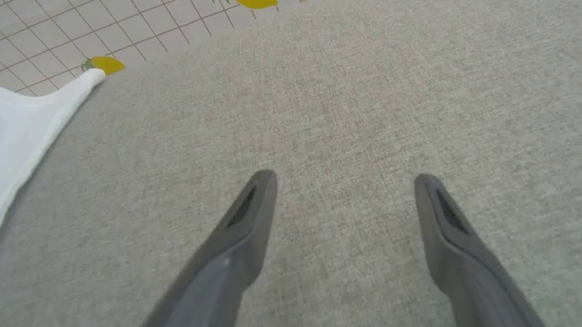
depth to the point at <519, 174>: 10.0 centimeters.
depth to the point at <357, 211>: 11.2 centimeters.
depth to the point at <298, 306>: 9.9 centimeters.
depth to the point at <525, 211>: 9.3 centimeters.
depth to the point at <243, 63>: 20.5 centimeters.
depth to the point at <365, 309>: 9.2 centimeters.
